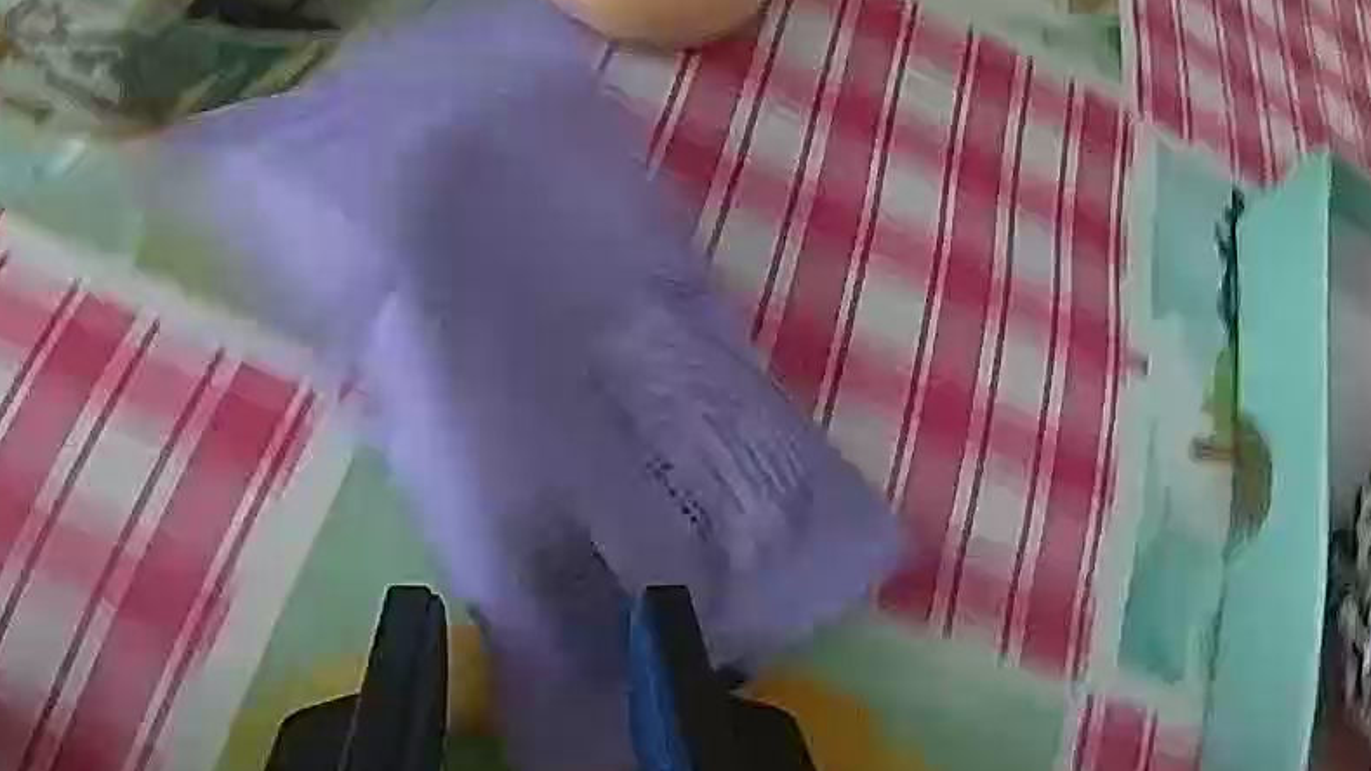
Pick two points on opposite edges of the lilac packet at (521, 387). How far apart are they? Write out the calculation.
True size ≈ 5.4 cm
Edge pixels: (390, 463), (708, 281)
Apparent size = √((708 - 390)² + (463 - 281)²) = 366 px
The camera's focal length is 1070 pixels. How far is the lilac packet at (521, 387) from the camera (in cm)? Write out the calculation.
Distance from the camera = focal length · true size / apparent size = 1070 · 5.4 / 366 = 15.8 cm
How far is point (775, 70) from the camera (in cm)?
18.6
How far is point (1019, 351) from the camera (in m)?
0.169
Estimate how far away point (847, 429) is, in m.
0.157
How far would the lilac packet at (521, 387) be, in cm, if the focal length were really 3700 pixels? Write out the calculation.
Distance from the camera = focal length · true size / apparent size = 3700 · 5.4 / 366 = 54.6 cm
